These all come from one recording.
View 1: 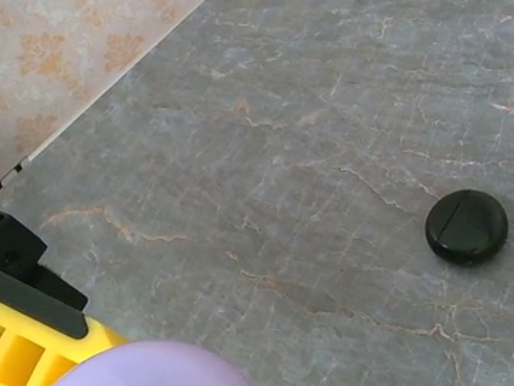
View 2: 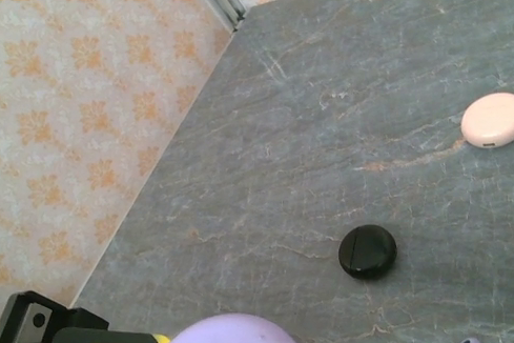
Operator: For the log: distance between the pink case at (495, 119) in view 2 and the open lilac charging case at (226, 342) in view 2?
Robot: Best guess: 32.4 centimetres.
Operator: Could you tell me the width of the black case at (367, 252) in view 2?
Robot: Roughly 4.8 centimetres.
